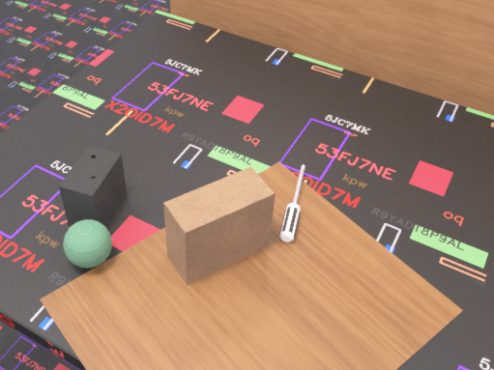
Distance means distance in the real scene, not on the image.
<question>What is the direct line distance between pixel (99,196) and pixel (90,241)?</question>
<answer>~61 mm</answer>
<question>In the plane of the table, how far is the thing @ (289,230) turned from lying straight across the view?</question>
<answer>~77°</answer>
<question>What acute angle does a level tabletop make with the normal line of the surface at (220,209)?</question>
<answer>~90°</answer>
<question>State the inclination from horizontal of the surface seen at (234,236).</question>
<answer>~90°</answer>
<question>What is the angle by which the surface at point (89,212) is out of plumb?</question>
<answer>~0°</answer>
